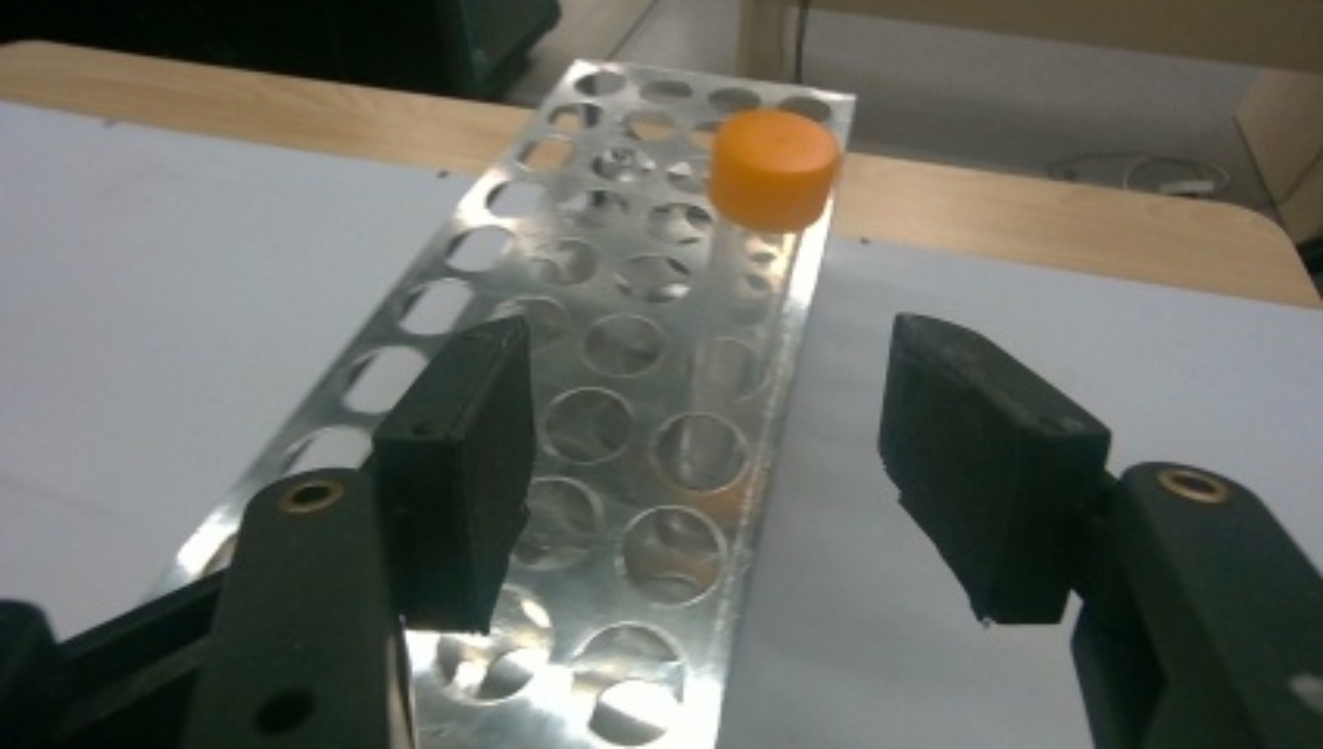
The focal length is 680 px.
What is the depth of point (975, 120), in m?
1.670
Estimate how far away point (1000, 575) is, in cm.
7.9
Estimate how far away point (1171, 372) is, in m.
0.244
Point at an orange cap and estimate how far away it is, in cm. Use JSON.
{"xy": [775, 148], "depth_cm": 10.7}
